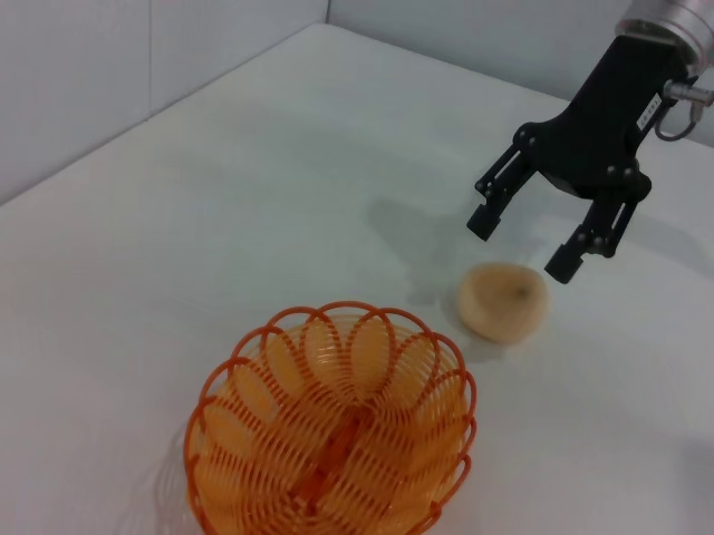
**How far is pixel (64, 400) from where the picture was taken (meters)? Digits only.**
0.377

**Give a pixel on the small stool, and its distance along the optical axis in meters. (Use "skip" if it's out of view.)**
skip

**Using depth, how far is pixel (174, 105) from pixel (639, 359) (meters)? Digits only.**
0.472

